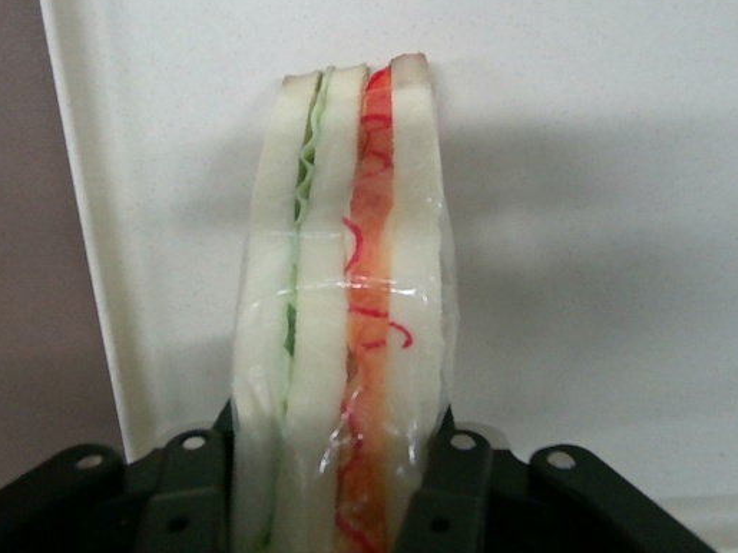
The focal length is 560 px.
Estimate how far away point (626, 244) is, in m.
0.198
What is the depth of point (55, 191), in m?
0.189
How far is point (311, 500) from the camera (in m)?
0.104
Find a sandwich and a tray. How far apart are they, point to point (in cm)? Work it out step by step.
Sandwich: at (344, 325), depth ≈ 11.6 cm
Tray: at (615, 79), depth ≈ 18.3 cm
Offset in the image plane ≈ 10.8 cm
Depth offset = 18.3 − 11.6 = 6.7 cm
Straight-line distance = √(offset in the image plane² + depth offset²) = √(10.8² + 6.7²) = 12.7 cm
